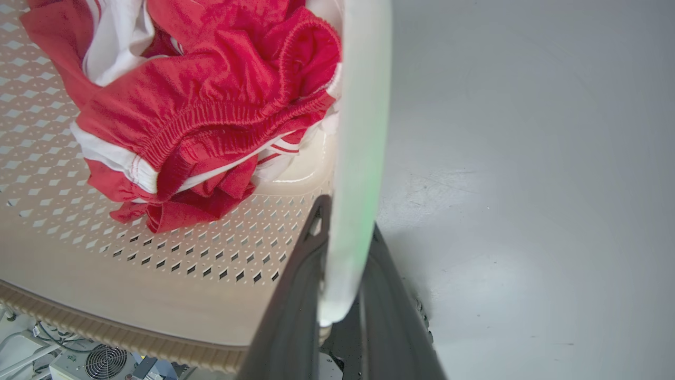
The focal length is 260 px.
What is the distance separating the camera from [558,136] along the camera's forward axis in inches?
11.53

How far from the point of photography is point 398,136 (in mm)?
334

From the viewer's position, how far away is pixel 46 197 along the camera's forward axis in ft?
0.664

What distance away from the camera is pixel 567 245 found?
35.7cm

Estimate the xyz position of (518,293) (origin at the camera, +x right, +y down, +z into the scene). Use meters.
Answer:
(0.302, 0.177, 0.416)

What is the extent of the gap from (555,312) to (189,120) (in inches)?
23.25

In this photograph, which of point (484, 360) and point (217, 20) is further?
point (484, 360)

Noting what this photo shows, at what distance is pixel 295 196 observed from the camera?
0.255 metres

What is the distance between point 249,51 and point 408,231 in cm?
32.5

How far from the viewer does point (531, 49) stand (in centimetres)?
26.0

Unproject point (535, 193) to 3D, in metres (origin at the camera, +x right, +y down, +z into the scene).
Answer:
(0.262, 0.009, 0.331)

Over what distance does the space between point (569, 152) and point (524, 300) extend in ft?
0.858

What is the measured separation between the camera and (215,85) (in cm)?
17.7

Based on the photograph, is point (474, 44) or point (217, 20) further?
point (474, 44)

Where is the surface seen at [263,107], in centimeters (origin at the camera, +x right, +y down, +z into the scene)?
(-5.0, -5.6, 18.2)

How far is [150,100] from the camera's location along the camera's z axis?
172 millimetres

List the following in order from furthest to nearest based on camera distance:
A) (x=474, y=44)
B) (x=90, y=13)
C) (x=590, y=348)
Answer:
(x=590, y=348), (x=474, y=44), (x=90, y=13)

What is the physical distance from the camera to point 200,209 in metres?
0.214

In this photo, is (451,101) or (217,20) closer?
(217,20)

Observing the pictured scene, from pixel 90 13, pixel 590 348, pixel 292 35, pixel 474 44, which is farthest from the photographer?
pixel 590 348

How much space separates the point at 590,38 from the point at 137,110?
1.336 feet

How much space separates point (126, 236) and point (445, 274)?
42.9cm

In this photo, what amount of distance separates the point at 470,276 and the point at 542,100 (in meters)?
0.280
